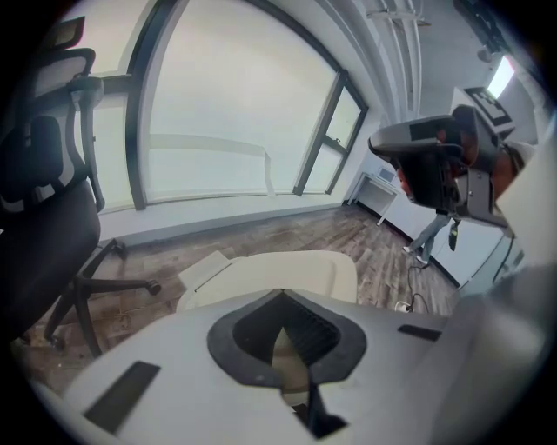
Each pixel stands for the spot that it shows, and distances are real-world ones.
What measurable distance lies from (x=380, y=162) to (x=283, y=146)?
2177 mm

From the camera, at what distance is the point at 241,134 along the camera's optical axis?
91.3 cm

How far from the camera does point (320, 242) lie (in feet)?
3.777

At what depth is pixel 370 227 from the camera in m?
1.963

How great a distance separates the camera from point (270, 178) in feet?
4.477

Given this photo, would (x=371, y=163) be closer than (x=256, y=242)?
No

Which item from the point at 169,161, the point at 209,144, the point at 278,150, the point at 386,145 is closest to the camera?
the point at 386,145

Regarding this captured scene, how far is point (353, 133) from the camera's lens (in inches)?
67.37

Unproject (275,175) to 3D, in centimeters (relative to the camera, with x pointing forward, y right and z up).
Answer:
(139.8, -5.1, 54.1)

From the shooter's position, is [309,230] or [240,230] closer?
[240,230]

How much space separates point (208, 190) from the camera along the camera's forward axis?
1.029 m

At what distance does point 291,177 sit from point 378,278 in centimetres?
144.4

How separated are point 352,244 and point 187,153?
171.7 centimetres

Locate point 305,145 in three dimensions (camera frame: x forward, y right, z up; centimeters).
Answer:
(138.9, 29.2, 92.0)

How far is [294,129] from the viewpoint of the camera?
3.849 feet

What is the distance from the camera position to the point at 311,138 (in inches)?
53.91

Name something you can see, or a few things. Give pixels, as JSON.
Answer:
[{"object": "lid", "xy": [287, 272]}]

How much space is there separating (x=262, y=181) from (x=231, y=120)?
2.157 feet
